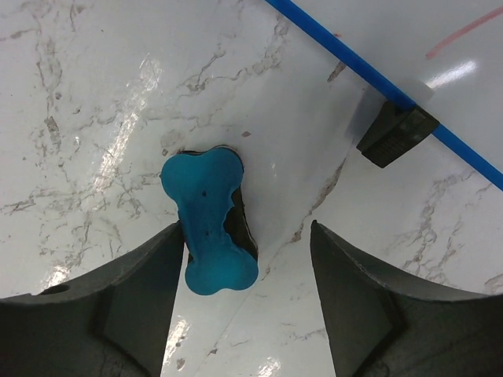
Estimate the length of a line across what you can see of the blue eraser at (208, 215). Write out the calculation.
Physical size ≈ 6.9 cm
Edge pixels: (198, 152), (221, 289)
Size in pixels = √((221 - 198)² + (289 - 152)²) = 139 px
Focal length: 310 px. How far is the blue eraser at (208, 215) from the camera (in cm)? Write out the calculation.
Depth = focal length × physical size / size in pixels = 310 × 6.9 / 139 = 15.4 cm
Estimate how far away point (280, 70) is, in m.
0.150
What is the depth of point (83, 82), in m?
0.147
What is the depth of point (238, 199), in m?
0.155
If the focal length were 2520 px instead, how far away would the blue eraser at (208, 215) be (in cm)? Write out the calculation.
Depth = focal length × physical size / size in pixels = 2520 × 6.9 / 139 = 125.1 cm
